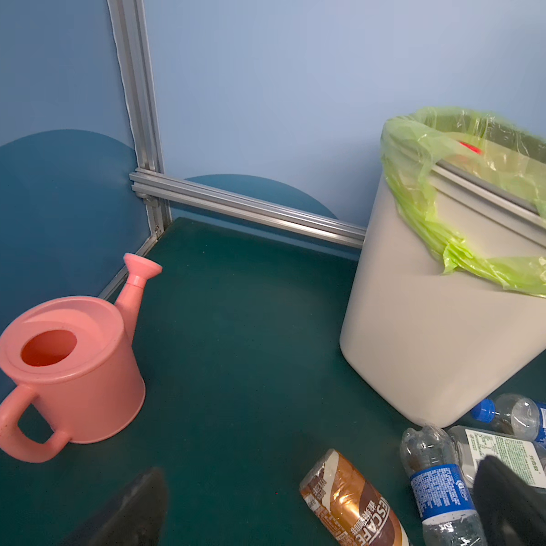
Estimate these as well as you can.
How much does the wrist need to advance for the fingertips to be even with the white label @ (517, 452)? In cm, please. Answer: ~20 cm
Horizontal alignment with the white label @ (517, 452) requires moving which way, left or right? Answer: Right
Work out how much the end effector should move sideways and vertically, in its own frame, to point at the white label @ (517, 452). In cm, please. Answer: Right: 25 cm, then down: 24 cm
